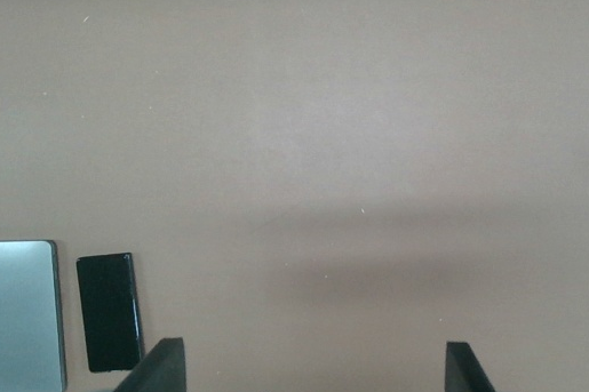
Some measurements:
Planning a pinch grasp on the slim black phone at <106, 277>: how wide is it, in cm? Best guess: 7.7 centimetres.
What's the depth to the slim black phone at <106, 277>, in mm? The camera is 581 millimetres from the slim black phone at <106, 277>.
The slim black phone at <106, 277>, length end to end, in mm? It measures roughly 155 millimetres.
